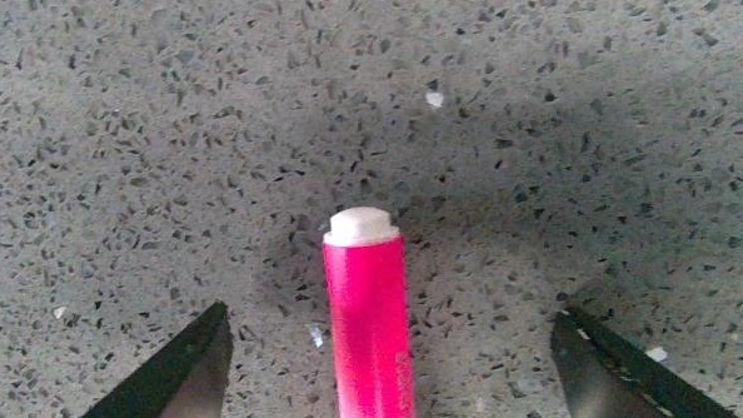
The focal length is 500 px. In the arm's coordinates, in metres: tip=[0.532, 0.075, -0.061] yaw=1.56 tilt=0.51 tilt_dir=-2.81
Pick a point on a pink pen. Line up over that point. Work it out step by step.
Pink pen: at (363, 257)
Spot straight below the gripper: (382, 319)
Gap right in the picture ≈ -0.003 m
Gap up in the picture ≈ 0.014 m
Picture right, in the arm's axes = (cos(yaw), sin(yaw)) = (cos(1.56), sin(1.56)) = (0.011, 1.000)
Picture up, in the arm's axes = (-sin(yaw), cos(yaw)) = (-1.000, 0.011)
Move = gap right · picture right + gap up · picture up = -0.003 · (0.011, 1.000) + 0.014 · (-1.000, 0.011) = (-0.014, -0.003) m
Target = tip + move = (0.532, 0.075) + (-0.014, -0.003) = (0.518, 0.072) m
Distance to move = √((-0.014)² + (-0.003)²) = 0.014 m
Lined up to begin with (within 0.02 m)? 0.014 < 0.02, so yes
